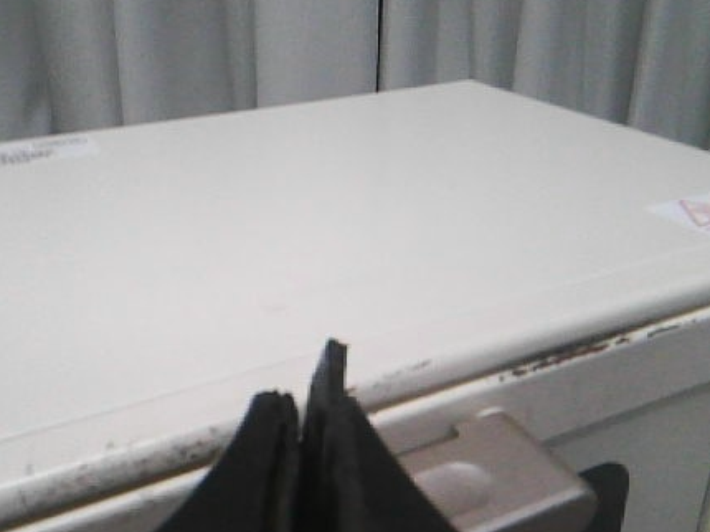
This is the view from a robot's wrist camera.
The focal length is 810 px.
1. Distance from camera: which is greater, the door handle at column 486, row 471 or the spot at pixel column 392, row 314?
The spot at pixel column 392, row 314
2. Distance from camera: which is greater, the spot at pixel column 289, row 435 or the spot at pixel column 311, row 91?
The spot at pixel column 311, row 91
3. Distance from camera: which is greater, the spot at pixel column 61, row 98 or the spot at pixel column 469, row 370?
The spot at pixel column 61, row 98
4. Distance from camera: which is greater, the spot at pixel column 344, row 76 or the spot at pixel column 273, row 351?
The spot at pixel column 344, row 76
